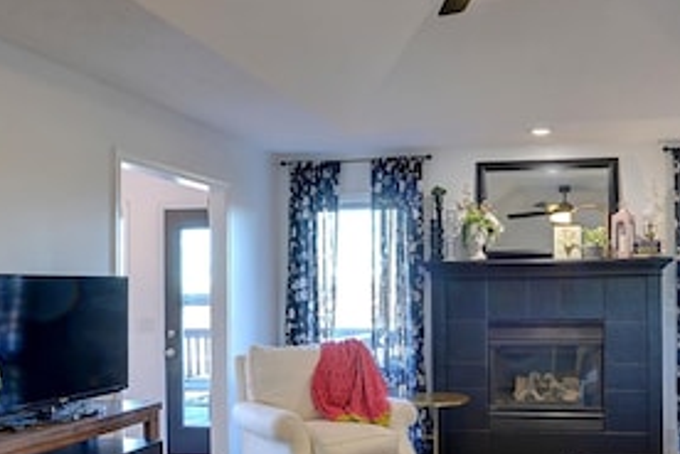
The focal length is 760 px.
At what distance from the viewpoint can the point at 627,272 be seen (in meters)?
5.42

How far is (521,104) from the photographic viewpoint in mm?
4977

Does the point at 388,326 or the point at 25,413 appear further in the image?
the point at 388,326

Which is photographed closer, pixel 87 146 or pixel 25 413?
pixel 25 413

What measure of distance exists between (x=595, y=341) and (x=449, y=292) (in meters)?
1.19

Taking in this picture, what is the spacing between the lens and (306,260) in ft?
20.7

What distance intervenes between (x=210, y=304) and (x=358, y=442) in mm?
1629

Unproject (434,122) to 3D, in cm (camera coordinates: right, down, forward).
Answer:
(69, -73, 535)

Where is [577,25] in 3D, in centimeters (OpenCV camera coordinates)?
(138, -115, 430)

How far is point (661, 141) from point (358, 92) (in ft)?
8.13

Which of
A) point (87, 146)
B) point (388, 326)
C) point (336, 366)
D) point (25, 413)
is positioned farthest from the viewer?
point (388, 326)

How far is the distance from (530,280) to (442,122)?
1.39 meters

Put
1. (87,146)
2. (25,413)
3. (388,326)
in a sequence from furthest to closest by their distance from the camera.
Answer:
(388,326) → (87,146) → (25,413)

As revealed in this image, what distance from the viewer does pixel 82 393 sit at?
3.69m

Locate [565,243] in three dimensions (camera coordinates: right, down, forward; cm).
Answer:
(173, 12, 563)

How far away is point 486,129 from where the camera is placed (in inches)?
216

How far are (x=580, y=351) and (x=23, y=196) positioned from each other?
12.9 feet

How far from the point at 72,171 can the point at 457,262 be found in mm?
2833

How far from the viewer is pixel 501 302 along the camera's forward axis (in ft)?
18.8

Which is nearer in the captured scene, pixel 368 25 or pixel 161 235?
pixel 368 25

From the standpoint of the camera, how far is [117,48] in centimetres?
373

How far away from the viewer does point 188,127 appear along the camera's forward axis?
5.17 metres

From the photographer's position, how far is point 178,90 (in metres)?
4.45
